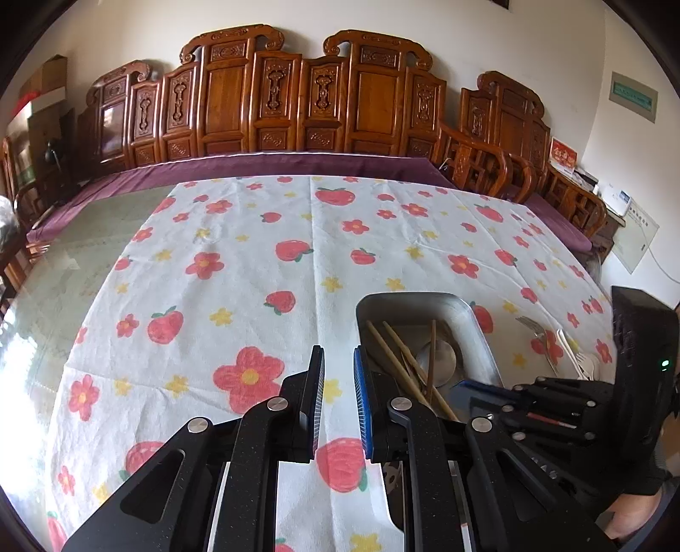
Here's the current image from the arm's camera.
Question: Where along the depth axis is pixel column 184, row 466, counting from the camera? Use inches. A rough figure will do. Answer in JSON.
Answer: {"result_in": 2}

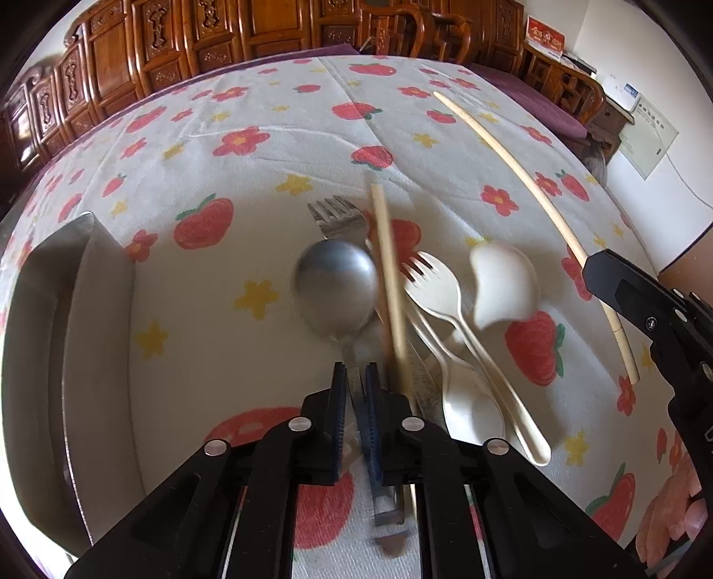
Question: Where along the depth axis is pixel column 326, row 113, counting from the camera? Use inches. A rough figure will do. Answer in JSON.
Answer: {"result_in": 9}

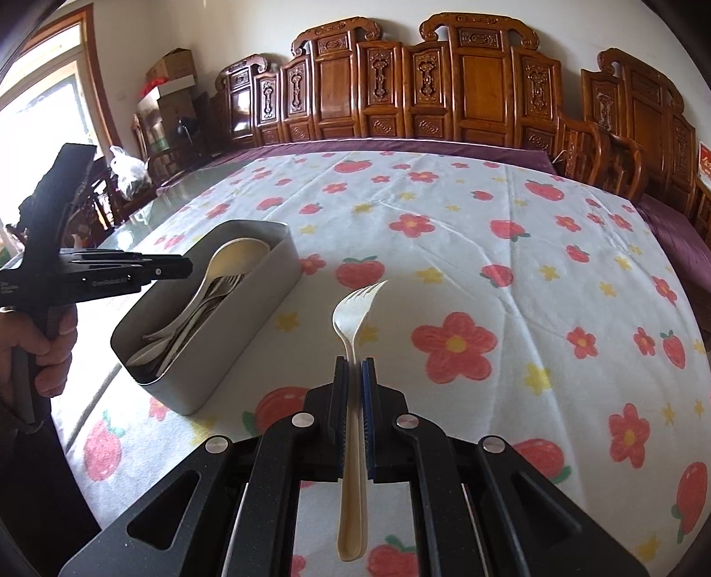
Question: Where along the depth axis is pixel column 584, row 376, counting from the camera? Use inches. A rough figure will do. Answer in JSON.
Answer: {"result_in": 6}

